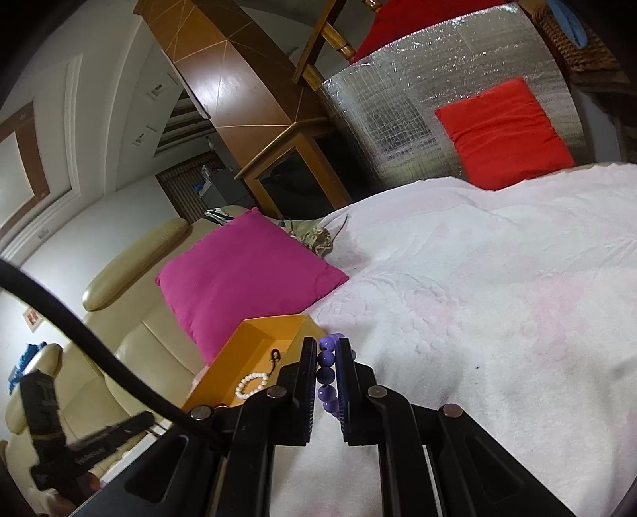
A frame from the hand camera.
* **foreground pick, point <332, 453> vs point <407, 120>:** point <332, 453>
* **range point <407, 120> to point <195, 191> (centimetres):** 420.2
* **point <472, 379> to point <332, 453> dist (centimetres):** 15.9
* **viewer distance to point <195, 191> (centimetres):** 385.5
* **point <409, 94> depth from viewpoint (centimetres):** 67.6
* **depth of point <335, 205> (centimetres):** 93.5
* **estimated depth of point <368, 310> (centimetres):** 39.4
* **depth at point <472, 379> (centimetres):** 19.2
